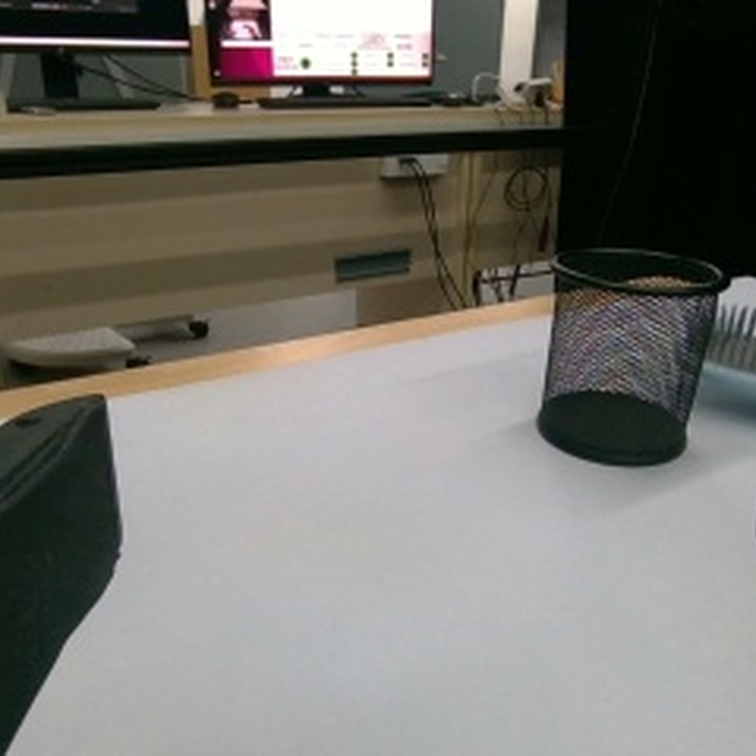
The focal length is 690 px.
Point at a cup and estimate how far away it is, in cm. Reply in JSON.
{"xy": [634, 294], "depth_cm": 32.4}
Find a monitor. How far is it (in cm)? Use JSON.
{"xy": [313, 45], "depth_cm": 172.7}
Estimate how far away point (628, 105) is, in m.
1.450
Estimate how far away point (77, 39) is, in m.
1.544
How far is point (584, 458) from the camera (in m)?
0.370
